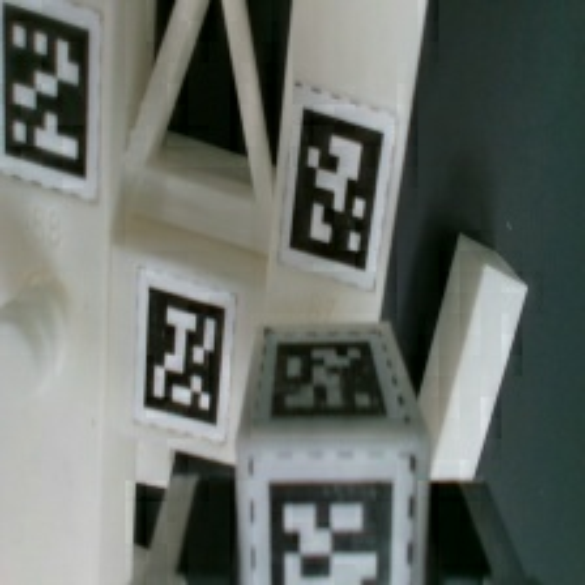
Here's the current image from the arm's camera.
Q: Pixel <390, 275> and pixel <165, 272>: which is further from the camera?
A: pixel <390, 275>
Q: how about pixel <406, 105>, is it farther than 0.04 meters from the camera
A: Yes
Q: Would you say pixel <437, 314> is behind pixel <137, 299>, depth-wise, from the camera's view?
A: Yes
